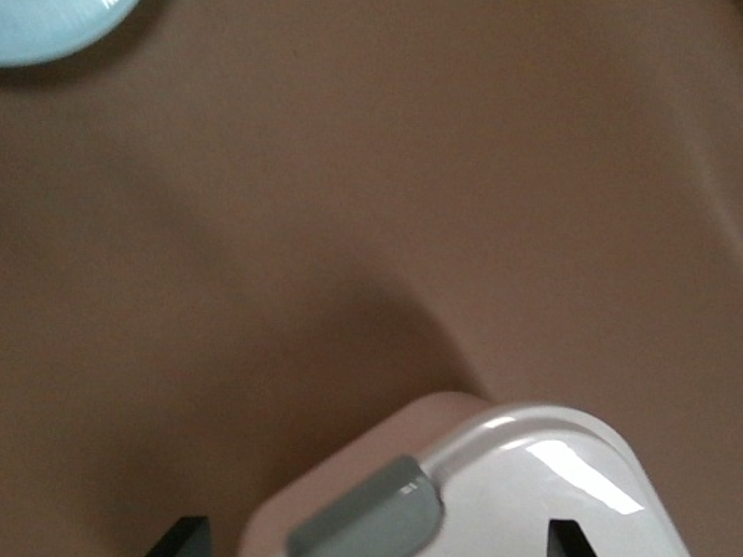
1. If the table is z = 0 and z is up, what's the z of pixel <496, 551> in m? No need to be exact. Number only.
0.16
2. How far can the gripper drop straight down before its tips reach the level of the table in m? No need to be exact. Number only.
0.22
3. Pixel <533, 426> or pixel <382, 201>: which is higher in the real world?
pixel <533, 426>
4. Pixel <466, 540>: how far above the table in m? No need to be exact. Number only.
0.16
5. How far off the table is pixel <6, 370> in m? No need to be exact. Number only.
0.00
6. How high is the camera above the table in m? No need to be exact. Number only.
0.37
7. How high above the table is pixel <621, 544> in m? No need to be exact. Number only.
0.16
